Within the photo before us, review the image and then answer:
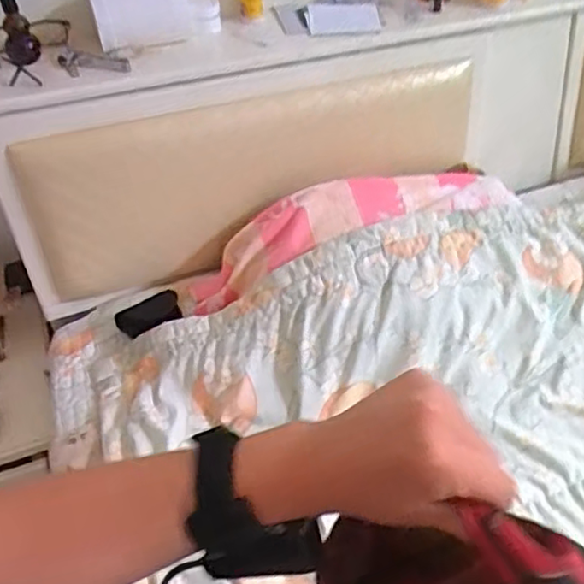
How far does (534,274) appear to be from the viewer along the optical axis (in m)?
0.956

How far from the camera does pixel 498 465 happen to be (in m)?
0.316

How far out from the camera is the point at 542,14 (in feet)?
3.556

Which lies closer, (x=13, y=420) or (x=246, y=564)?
(x=246, y=564)

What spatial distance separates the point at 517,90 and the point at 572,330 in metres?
0.462

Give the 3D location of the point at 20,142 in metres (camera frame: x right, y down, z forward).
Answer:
(-0.367, -0.203, 0.898)

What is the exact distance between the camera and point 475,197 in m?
1.047

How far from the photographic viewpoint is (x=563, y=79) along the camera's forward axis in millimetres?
1149

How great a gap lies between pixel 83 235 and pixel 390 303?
0.468m

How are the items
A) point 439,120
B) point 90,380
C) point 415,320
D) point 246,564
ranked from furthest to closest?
point 439,120 > point 90,380 > point 415,320 > point 246,564

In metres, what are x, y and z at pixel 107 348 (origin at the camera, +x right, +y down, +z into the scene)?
(-0.277, 0.084, 0.998)

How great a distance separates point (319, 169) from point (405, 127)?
6.36 inches

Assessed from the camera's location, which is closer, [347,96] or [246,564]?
[246,564]

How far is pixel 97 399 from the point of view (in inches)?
37.21

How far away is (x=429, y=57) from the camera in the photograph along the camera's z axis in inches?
40.30

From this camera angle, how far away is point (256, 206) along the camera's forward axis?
3.416 feet

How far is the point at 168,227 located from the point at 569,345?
624 millimetres

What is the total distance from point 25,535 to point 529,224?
2.887 feet

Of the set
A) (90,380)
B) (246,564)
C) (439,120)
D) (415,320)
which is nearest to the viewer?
(246,564)

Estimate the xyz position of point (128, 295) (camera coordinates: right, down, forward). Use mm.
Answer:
(-253, 5, 1029)

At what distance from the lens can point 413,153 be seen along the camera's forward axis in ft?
3.592

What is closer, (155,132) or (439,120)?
(155,132)

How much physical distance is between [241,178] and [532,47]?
563 mm
